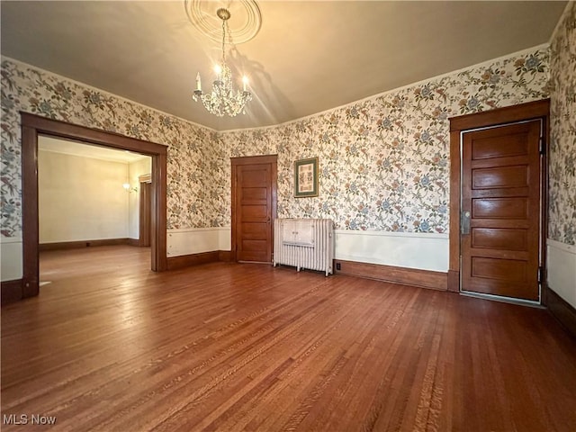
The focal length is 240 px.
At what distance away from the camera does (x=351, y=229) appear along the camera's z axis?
391cm

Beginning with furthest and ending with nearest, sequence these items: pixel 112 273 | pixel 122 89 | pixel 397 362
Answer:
pixel 112 273, pixel 122 89, pixel 397 362

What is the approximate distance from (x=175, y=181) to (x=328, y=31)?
11.2 feet

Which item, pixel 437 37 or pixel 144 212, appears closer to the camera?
pixel 437 37

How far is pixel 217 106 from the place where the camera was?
2580 millimetres

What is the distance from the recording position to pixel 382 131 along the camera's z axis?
358 centimetres

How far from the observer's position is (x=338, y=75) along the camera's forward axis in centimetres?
307

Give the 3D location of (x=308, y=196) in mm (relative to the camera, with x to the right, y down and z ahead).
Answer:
(364, -348, 4379)

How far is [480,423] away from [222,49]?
136 inches

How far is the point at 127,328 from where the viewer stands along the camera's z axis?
209 centimetres

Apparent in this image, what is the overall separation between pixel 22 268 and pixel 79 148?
4886mm

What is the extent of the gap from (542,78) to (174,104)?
4.73 m

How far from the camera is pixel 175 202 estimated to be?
4.44 metres

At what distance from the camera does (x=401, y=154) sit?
3408mm

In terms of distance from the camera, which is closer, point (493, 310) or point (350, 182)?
point (493, 310)

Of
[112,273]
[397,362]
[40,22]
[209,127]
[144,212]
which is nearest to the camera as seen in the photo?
[397,362]

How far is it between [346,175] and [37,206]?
4169 mm

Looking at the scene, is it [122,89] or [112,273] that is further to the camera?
[112,273]

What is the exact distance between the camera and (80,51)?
2.62 meters

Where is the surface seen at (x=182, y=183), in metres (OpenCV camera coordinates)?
(-1.97, -0.61, 4.53)

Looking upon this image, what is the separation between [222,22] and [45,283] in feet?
13.5

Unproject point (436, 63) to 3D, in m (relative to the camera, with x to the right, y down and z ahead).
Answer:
(1.74, -1.79, 2.86)

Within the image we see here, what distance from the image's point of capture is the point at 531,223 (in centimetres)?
263
